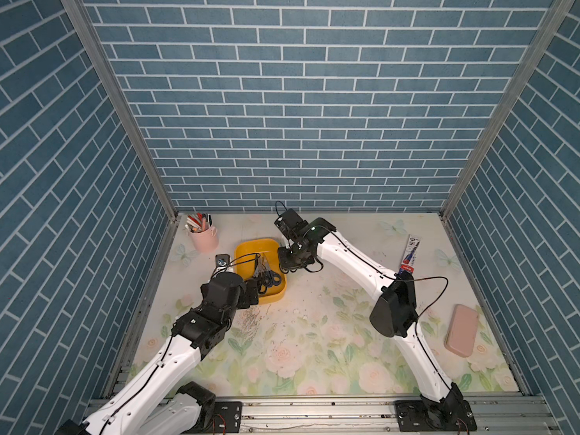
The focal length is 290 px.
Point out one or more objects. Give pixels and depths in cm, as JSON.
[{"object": "pink pen holder cup", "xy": [206, 241], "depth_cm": 107.1}, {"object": "aluminium mounting rail", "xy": [512, 415], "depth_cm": 77.6}, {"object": "pens in pink cup", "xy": [198, 222], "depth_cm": 106.4}]
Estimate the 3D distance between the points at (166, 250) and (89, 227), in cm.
37.6
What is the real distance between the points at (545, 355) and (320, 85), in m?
0.988
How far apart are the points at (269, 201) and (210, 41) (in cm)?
59.7
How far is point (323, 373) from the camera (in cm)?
82.7
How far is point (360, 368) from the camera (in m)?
0.836
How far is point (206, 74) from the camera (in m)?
0.839
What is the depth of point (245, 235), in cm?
115.9
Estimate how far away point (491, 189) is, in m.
0.993
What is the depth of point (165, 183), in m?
1.143
